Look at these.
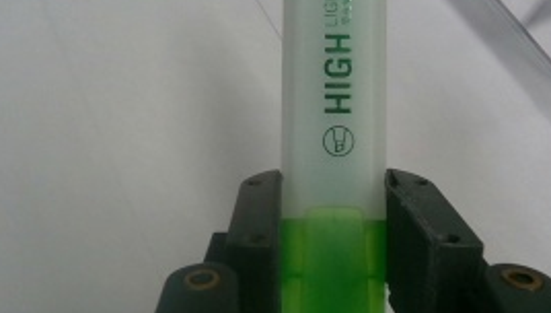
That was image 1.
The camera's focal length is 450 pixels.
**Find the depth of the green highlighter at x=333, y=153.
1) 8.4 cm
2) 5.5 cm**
1

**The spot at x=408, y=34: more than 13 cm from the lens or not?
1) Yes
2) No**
1

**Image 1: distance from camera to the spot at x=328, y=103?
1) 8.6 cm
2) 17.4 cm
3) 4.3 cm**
1

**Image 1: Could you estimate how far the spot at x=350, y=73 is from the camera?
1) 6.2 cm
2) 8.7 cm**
2

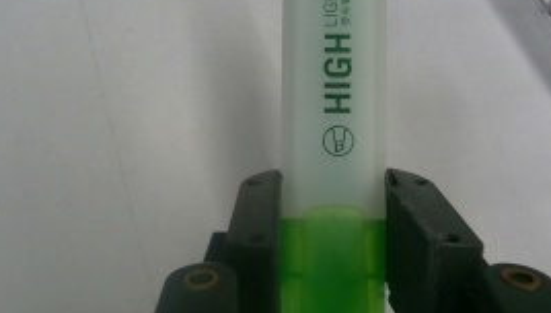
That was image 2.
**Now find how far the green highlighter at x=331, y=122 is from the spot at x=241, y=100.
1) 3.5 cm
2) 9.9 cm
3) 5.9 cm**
2

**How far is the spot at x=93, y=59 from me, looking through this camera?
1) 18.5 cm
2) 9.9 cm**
1

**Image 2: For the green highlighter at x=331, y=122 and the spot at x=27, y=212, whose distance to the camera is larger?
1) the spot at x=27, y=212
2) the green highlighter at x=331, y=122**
1

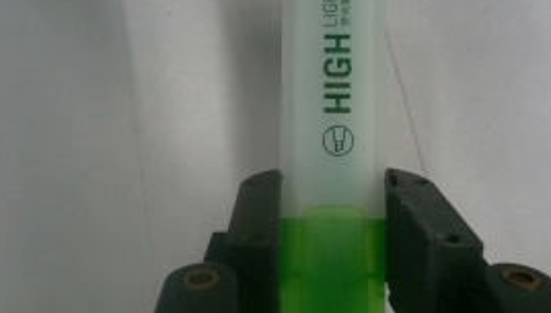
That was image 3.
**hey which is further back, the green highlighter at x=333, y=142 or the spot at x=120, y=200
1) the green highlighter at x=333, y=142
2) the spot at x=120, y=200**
2

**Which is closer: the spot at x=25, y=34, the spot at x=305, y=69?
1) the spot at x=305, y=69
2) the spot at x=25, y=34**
1

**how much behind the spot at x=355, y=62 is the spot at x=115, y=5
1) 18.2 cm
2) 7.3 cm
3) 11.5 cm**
2

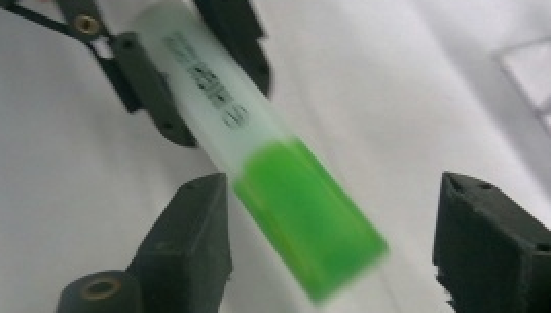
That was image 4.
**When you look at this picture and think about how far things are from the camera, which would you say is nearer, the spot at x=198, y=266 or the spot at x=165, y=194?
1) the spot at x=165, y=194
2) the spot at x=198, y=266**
2

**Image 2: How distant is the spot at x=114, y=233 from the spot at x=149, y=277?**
2.0 cm

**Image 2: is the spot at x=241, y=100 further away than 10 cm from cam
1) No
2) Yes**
2

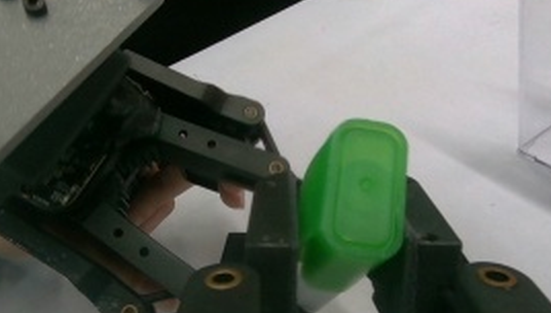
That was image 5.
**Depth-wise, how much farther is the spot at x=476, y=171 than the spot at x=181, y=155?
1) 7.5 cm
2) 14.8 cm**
1

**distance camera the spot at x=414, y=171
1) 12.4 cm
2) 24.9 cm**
2

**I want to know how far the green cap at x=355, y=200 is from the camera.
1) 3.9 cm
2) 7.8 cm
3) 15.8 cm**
2

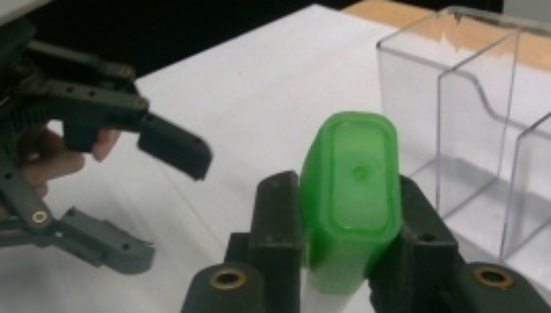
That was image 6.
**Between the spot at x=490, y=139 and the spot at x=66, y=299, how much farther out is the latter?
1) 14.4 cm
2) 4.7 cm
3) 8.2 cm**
3

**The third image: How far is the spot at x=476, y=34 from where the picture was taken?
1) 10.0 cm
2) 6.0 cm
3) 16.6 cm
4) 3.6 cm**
3

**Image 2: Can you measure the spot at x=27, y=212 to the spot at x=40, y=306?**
3.3 cm

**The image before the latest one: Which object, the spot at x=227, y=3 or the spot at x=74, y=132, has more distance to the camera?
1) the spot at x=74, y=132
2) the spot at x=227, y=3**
2

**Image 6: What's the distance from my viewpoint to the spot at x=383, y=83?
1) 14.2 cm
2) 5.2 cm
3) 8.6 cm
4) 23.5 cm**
4

